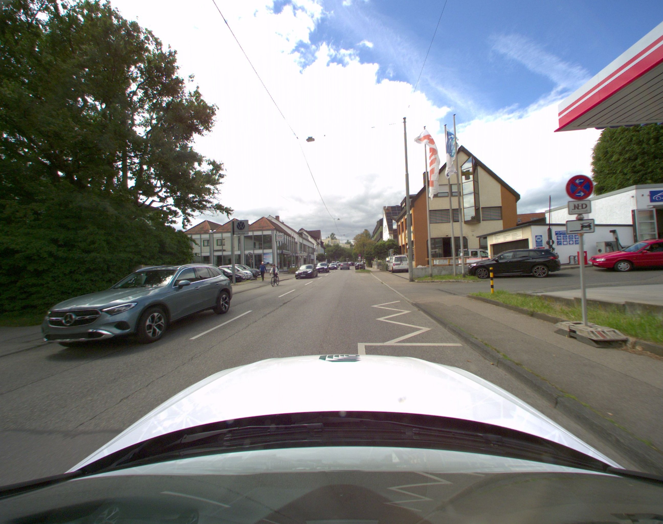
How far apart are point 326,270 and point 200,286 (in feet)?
102

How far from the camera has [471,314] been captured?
624cm

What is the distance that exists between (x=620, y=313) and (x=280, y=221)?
58.0m

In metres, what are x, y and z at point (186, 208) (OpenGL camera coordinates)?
(-7.92, 2.73, -13.16)

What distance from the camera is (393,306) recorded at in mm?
8371

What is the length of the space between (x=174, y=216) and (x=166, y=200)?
275cm

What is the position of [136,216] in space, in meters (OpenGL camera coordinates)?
(-8.52, 1.87, -10.59)

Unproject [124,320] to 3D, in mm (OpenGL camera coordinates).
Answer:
(-4184, -1170, -4901)

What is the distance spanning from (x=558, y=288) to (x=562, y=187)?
21.9ft

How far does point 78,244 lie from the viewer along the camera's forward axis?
874 cm

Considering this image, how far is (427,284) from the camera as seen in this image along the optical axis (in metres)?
14.4

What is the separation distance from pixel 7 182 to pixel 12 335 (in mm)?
7714

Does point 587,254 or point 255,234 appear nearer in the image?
point 587,254

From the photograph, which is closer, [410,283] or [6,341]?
[6,341]

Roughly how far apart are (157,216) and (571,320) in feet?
46.6

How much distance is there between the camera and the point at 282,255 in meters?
41.1

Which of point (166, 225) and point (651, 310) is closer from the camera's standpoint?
point (651, 310)

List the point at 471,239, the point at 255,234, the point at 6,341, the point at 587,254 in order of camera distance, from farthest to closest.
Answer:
the point at 255,234 > the point at 471,239 > the point at 587,254 > the point at 6,341

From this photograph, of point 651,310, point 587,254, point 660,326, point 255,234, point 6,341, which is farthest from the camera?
point 255,234

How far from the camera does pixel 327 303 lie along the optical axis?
8986 mm

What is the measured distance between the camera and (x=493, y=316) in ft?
19.2

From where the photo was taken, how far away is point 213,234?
38672 mm

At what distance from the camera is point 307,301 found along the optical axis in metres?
9.70
